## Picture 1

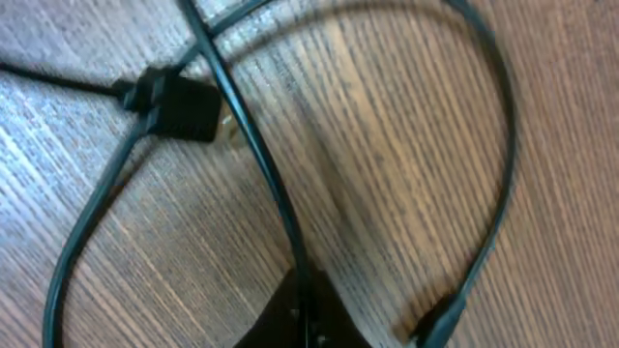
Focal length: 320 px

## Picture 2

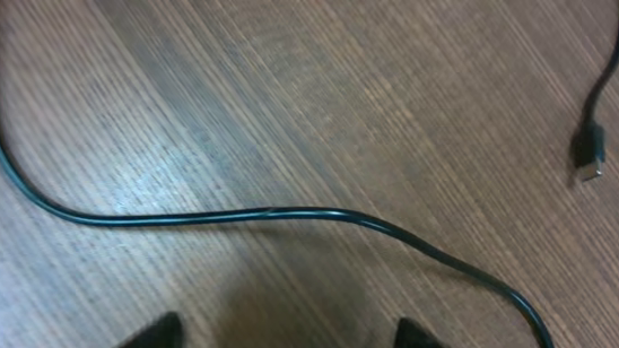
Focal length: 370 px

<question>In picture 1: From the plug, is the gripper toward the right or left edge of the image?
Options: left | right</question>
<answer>left</answer>
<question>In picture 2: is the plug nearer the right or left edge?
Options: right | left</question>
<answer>right</answer>
